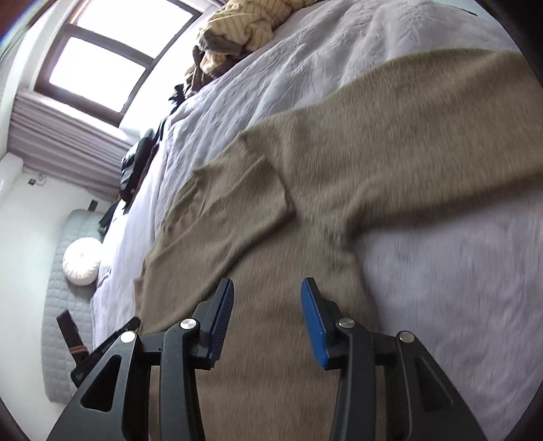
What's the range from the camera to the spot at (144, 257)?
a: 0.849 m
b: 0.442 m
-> b
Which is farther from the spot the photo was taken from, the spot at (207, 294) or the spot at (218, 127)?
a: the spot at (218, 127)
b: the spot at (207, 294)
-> a
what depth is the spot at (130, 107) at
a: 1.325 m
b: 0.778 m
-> a
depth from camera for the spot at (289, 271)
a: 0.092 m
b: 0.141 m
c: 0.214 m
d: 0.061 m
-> b
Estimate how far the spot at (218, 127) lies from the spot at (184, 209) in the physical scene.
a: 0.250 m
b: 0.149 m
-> b
